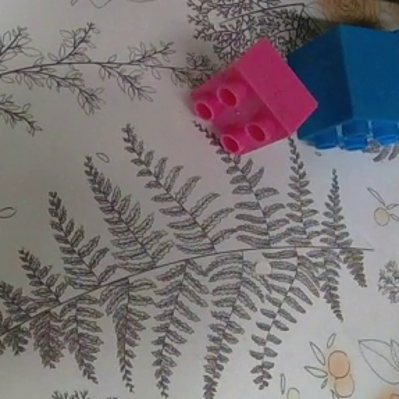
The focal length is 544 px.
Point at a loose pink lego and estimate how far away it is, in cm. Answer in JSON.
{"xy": [253, 95], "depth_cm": 18.5}
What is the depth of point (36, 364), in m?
0.17
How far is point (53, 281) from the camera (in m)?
0.17
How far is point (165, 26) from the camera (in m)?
0.21
